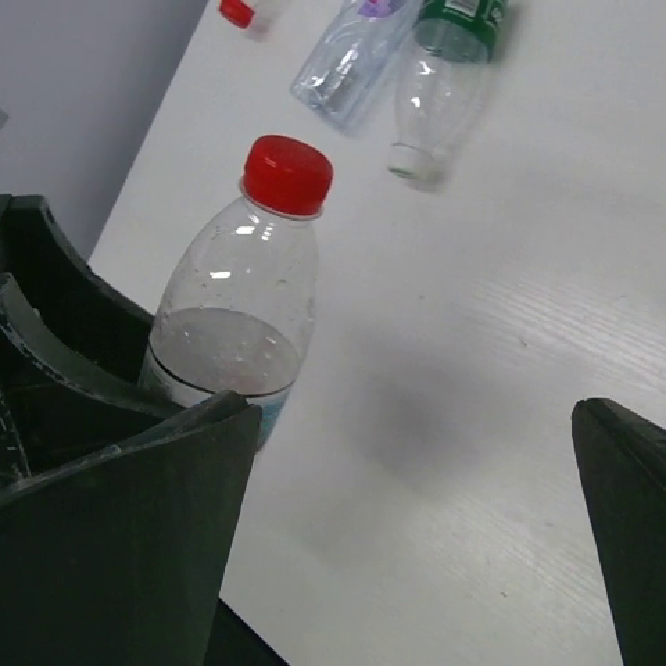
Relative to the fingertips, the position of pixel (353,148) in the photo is higher.
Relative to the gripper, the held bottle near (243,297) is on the left.
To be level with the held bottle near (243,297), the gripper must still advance 0.079m.
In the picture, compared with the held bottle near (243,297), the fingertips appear lower.
